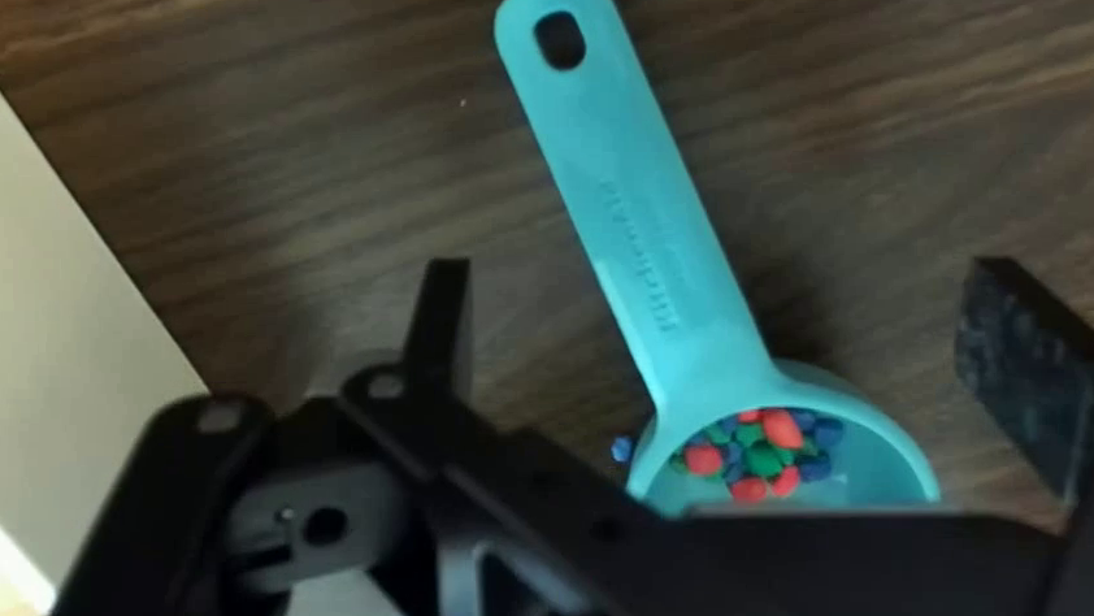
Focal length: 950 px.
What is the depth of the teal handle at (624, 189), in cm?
17.0
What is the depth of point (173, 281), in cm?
19.3
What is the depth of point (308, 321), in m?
0.198
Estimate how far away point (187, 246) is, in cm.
18.9
